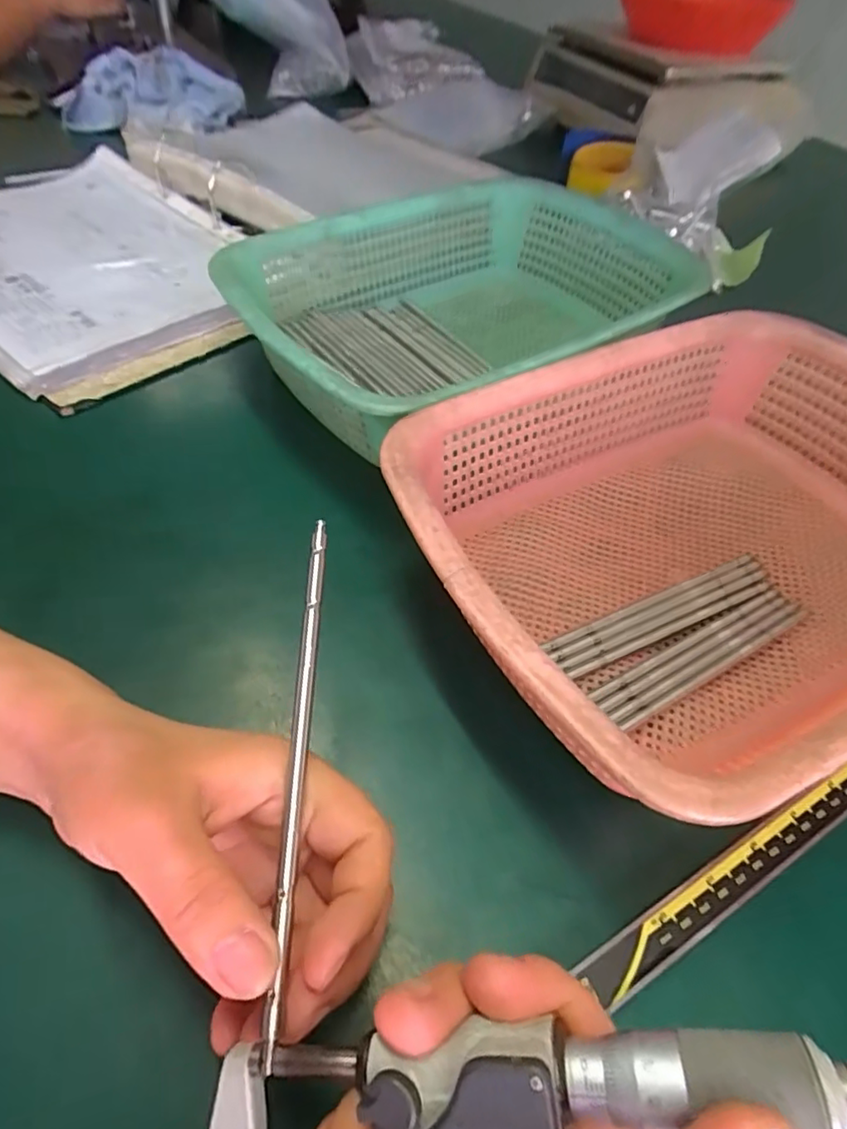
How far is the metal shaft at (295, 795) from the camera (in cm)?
18.8
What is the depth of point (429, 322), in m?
0.373
